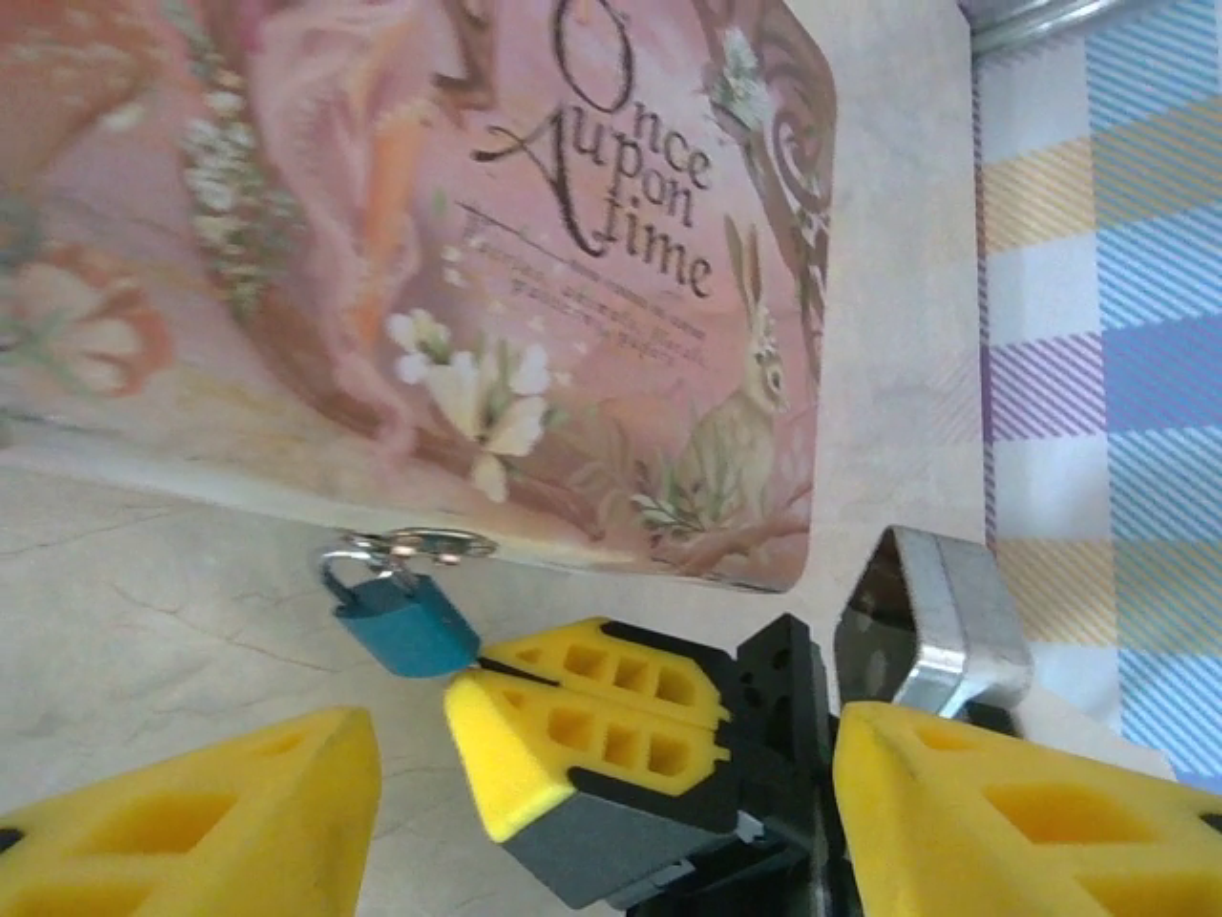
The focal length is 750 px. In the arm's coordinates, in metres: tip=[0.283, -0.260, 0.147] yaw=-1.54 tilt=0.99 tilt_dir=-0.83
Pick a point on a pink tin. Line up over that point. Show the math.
Pink tin: pixel (478, 230)
Going straight down, the gripper lands at: (202, 658)
Offset right in the image ≈ 0.011 m
Offset up in the image ≈ 0.083 m
Image right, in the arm's axes = (cos(yaw), sin(yaw)) = (cos(-1.54), sin(-1.54)) = (0.031, -1.000)
Image up, in the arm's axes = (-sin(yaw), cos(yaw)) = (1.000, 0.031)
Move = offset right · image right + offset up · image up = 0.011 · (0.031, -1.000) + 0.083 · (1.000, 0.031) = (0.083, -0.008) m
Target = tip + move = (0.283, -0.260) + (0.083, -0.008) = (0.366, -0.268) m
Distance to move = √(0.083² + (-0.008)²) = 0.083 m
Lined up already (within 0.02 m)? 0.083 ≥ 0.02, so no
